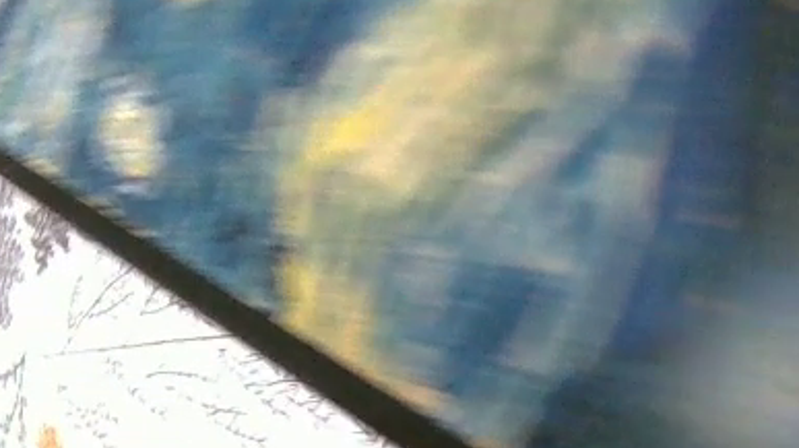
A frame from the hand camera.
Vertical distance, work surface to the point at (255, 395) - 0.0 centimetres
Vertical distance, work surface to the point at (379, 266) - 8.2 centimetres
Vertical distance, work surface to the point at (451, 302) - 8.1 centimetres
